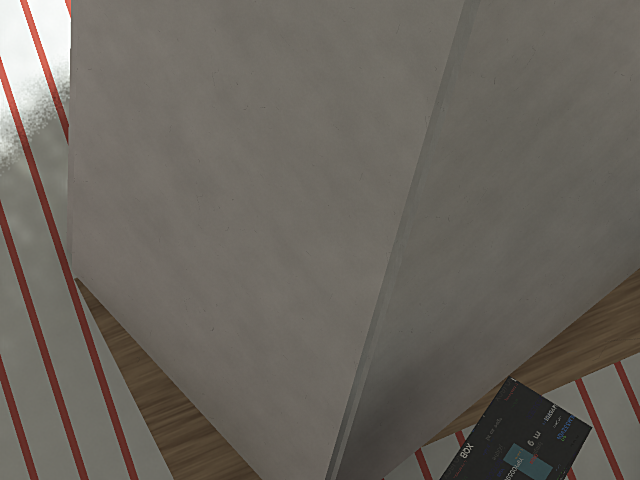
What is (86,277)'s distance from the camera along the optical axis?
60.80 inches

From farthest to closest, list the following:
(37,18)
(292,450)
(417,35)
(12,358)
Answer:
1. (37,18)
2. (12,358)
3. (292,450)
4. (417,35)

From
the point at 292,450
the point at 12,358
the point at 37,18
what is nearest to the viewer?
the point at 292,450

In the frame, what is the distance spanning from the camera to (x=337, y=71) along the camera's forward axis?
1.072m

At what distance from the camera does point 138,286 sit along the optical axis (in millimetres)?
1472

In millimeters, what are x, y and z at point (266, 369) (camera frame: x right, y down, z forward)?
(-32, 78, 1379)

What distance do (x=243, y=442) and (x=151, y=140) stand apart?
26.8 cm

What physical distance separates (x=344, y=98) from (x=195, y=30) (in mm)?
121

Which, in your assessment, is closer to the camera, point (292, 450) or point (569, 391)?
point (292, 450)

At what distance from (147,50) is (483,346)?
32.8 cm

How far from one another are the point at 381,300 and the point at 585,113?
14.4 centimetres

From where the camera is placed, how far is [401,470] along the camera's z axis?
1520 mm

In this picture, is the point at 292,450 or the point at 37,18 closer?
the point at 292,450

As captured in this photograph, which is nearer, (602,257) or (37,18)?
(602,257)

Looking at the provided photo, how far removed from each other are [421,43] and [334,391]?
36.5 cm

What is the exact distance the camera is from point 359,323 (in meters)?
1.227

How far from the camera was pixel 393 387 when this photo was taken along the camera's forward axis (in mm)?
1345

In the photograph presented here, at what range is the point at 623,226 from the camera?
1469 mm

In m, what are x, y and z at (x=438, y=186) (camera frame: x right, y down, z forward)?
(0.057, -0.026, 1.103)

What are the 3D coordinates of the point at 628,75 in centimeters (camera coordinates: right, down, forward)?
(16.1, -8.6, 120.2)

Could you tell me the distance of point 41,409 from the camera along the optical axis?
1513 mm

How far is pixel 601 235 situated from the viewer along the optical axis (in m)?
1.442

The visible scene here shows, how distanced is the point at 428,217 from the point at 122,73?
0.236 m
